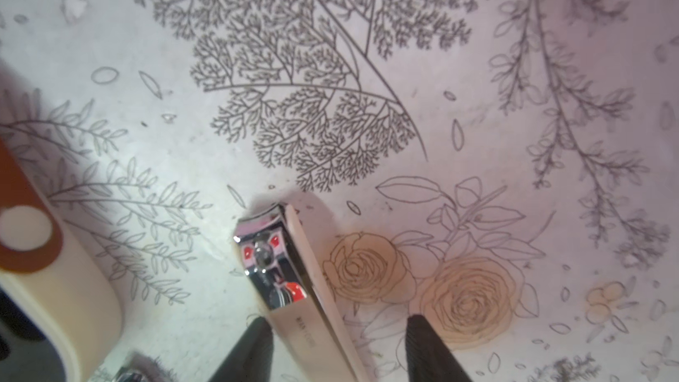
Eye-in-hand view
jaw tip to the small clipper seen at (x=279, y=262) distance: 4 cm
